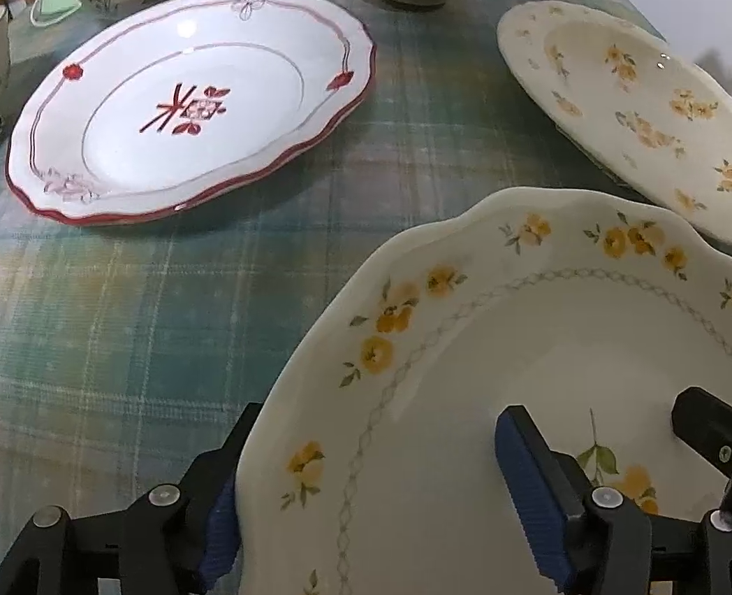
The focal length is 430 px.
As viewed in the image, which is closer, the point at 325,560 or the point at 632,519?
the point at 632,519

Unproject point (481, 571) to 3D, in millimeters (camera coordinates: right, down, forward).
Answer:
(32, 78, 101)

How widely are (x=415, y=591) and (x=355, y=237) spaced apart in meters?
0.119

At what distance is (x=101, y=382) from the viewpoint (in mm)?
127

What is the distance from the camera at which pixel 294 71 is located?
0.620 feet

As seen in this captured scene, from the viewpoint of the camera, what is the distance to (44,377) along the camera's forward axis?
0.125m

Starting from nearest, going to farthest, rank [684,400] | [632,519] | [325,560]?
[632,519], [325,560], [684,400]

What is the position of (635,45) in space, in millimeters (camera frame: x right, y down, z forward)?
(183, -174, 214)

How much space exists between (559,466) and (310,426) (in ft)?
0.185

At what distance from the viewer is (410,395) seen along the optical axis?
0.114 m

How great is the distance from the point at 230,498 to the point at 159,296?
0.089 metres

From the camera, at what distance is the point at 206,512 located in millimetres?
70

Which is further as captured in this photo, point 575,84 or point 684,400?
point 575,84

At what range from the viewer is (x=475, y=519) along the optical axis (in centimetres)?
10.6

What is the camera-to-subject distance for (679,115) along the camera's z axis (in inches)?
8.18

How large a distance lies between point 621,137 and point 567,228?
116 millimetres

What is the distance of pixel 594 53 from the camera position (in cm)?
21.5

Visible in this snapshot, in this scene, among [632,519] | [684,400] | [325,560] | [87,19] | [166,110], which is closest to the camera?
[632,519]

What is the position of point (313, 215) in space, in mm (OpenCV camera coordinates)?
(-20, -31, 160)

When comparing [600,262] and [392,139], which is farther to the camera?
[392,139]

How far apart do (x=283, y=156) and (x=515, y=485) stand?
4.53 inches

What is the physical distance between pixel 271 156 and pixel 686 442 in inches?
6.68

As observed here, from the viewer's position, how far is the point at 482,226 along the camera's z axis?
4.65 inches
